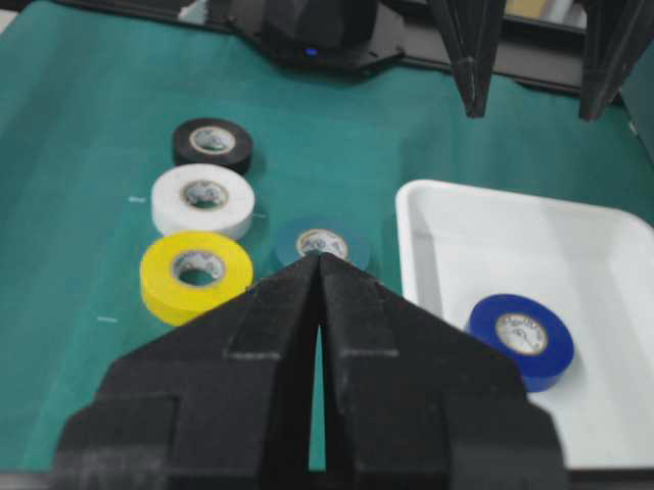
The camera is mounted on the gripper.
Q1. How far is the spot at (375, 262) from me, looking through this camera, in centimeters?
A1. About 51.9 centimeters from the camera.

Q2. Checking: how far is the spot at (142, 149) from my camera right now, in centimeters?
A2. The depth is 57.1 centimeters.

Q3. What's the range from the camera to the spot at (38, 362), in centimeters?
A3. I'd estimate 40.7 centimeters.

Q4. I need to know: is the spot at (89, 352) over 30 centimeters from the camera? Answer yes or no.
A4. yes

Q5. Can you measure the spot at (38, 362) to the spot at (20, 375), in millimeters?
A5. The distance is about 12 millimeters.

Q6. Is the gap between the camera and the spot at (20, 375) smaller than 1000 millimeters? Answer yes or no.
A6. yes

